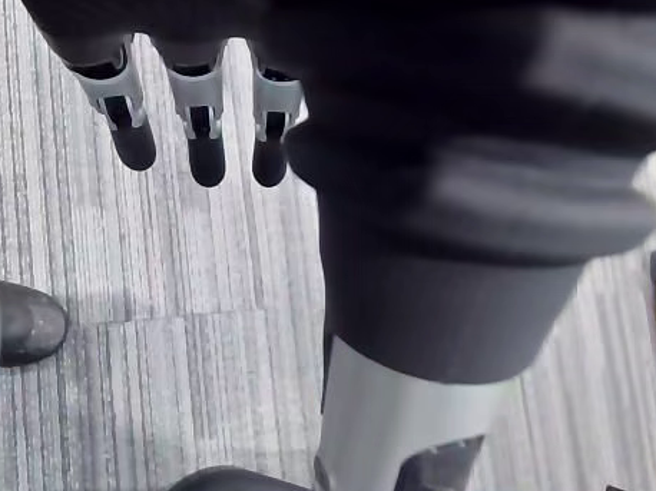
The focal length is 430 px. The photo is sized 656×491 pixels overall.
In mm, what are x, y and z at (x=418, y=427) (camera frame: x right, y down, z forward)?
(13, 27, 65)

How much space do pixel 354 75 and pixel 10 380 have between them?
41.6cm

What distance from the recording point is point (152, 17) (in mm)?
72

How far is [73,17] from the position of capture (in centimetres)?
7.4

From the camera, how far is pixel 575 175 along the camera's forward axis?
0.050 m

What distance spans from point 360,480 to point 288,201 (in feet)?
1.451

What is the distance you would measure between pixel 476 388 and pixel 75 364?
402 mm

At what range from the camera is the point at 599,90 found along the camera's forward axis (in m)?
0.044

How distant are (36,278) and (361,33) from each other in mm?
411

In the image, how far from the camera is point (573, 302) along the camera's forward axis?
2.641 feet

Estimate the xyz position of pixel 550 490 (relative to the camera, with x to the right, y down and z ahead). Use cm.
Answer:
(34.0, 37.7, 70.3)

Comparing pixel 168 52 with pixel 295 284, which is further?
pixel 295 284

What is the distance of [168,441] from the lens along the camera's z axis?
1.317 feet

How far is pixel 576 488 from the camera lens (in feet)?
2.436

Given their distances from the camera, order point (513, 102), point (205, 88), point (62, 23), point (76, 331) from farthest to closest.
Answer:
1. point (76, 331)
2. point (205, 88)
3. point (62, 23)
4. point (513, 102)

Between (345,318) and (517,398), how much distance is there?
71.2 centimetres

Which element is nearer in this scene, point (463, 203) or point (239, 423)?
point (463, 203)

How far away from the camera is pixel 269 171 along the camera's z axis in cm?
18.2

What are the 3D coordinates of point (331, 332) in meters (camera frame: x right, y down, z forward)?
(0.000, 0.014, 0.068)

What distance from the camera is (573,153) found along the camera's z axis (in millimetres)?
48

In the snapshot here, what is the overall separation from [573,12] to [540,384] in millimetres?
783

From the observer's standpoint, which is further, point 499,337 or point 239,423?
point 239,423

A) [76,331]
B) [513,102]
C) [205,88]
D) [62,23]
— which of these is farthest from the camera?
[76,331]
